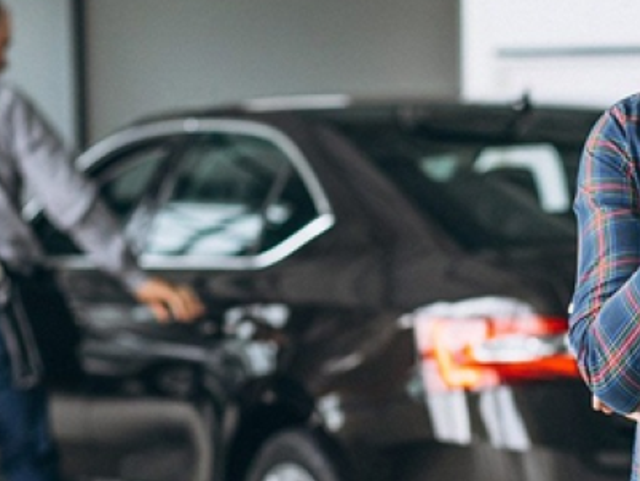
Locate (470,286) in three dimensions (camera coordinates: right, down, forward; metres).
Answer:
(0.37, 0.11, 6.02)

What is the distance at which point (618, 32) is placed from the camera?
10.8 meters

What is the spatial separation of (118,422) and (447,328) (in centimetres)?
180

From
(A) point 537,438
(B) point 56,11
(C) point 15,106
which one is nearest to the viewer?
(A) point 537,438

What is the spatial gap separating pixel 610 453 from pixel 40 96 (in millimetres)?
13397

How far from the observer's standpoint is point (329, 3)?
20.4 metres

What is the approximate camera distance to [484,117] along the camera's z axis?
22.2 feet

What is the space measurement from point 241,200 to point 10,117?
71cm

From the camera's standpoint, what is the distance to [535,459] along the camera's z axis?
5.81 metres

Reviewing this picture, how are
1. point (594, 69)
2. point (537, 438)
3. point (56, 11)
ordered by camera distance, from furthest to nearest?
point (56, 11)
point (594, 69)
point (537, 438)

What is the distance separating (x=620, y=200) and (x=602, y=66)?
8097 mm

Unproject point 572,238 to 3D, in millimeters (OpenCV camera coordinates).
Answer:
(638, -4, 6202)

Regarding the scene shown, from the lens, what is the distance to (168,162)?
764cm

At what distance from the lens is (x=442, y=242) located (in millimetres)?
6290

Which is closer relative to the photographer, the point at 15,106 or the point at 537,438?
the point at 537,438

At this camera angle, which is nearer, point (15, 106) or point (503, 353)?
point (503, 353)

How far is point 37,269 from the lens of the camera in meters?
7.00

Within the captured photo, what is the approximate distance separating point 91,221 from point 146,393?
679 mm

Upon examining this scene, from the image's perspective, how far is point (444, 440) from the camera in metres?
5.99

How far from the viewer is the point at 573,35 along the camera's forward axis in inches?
438

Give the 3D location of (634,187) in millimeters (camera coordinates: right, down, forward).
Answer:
(378, -64, 2944)

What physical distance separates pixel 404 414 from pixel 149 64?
1359 cm
